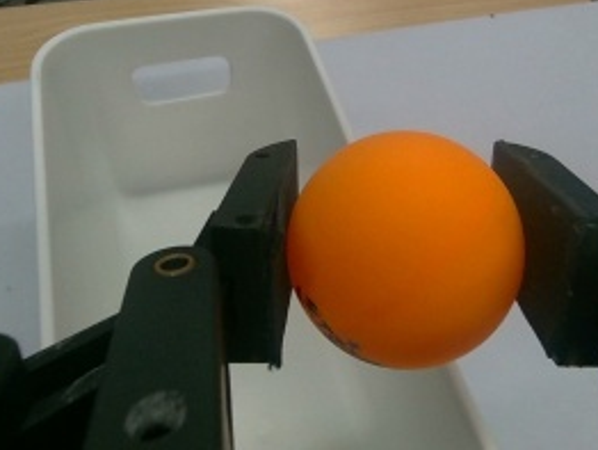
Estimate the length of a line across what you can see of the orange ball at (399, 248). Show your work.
Physical size ≈ 4.1 cm
Edges: (288, 248), (523, 248)
Apparent size = 523 - 288 = 235 px
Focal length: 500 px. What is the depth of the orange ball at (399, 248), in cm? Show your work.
Depth = focal length * physical size / apparent size = 500 * 4.1 / 235 = 8.7 cm
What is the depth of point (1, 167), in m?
0.261
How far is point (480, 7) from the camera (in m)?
0.420
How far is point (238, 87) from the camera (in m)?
0.228
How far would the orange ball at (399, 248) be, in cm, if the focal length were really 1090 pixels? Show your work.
Depth = focal length * physical size / apparent size = 1090 * 4.1 / 235 = 19.0 cm
